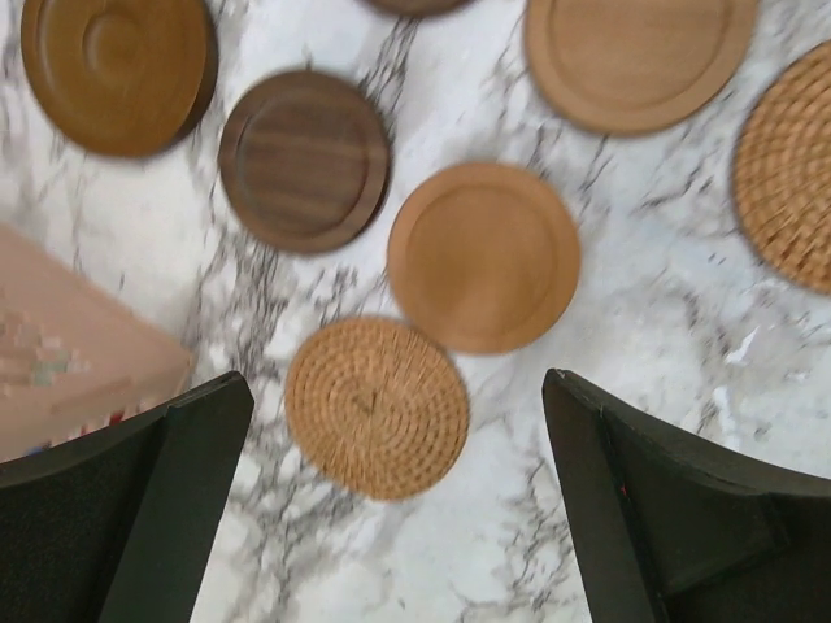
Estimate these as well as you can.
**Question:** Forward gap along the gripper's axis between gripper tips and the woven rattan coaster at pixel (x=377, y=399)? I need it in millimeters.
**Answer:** approx. 55 millimeters

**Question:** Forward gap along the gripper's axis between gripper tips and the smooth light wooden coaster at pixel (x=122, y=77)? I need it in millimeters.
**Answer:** approx. 182 millimeters

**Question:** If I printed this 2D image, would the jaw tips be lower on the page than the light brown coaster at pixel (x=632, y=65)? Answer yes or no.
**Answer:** yes

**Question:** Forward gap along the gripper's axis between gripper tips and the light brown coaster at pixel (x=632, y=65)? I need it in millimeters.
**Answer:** approx. 133 millimeters

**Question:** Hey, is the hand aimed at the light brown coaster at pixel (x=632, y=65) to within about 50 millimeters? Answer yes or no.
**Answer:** no

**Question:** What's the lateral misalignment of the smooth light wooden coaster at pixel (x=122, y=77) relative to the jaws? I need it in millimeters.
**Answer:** 145 millimeters left

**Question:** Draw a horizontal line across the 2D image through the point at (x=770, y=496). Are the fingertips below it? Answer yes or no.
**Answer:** no

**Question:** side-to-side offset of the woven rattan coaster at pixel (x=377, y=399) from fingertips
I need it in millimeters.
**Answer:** 15 millimeters left

